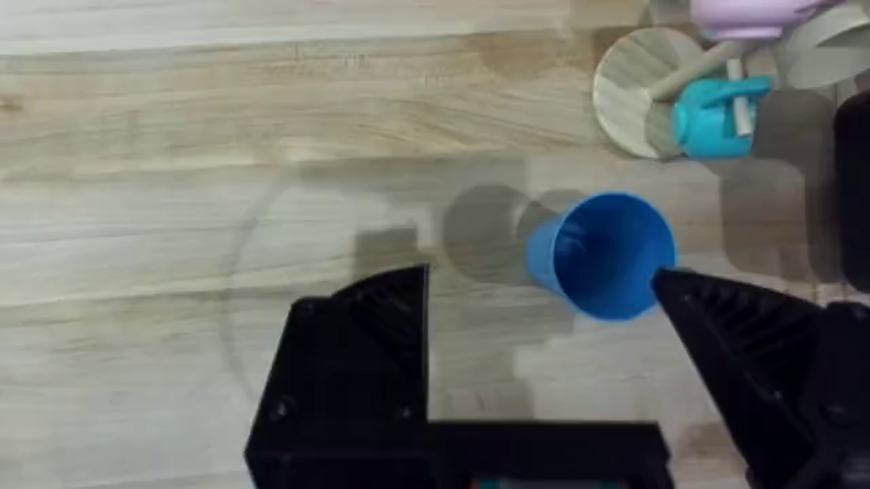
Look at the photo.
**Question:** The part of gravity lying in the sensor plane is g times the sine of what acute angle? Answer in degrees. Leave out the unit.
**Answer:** 4

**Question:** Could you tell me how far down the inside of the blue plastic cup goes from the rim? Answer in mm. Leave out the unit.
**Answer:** 98

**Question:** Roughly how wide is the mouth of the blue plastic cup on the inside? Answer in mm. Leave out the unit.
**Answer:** 69

